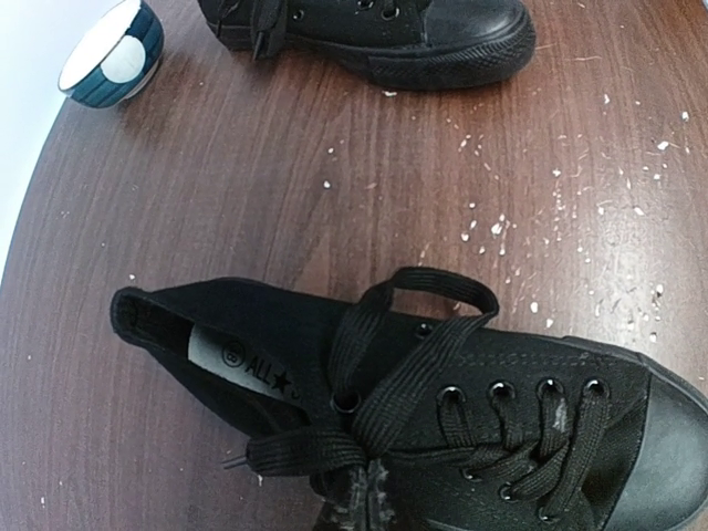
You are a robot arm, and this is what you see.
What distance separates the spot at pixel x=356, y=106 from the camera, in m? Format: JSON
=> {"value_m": 0.203}
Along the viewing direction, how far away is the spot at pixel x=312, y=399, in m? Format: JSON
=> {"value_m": 0.106}
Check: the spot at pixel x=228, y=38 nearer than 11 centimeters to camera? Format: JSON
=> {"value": false}
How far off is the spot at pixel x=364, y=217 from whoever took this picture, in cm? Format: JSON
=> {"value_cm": 18.5}
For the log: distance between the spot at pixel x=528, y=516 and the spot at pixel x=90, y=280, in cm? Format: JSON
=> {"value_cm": 31.5}
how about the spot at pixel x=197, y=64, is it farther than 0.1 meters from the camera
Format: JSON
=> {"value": true}
